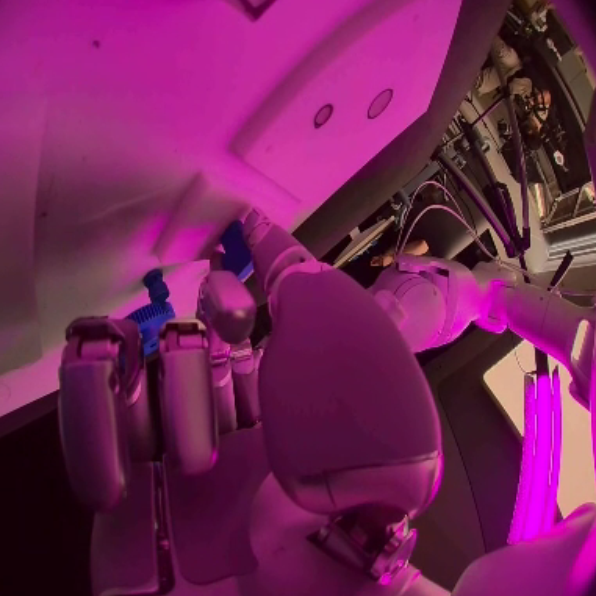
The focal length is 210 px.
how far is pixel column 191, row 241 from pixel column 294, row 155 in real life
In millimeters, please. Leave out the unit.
72
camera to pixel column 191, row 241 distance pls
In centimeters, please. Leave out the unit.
11.0
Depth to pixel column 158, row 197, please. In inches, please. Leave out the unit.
3.0
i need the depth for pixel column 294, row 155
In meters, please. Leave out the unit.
0.112
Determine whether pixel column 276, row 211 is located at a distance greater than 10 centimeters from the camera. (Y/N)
Y.
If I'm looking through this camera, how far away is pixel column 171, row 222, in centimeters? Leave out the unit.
9.4
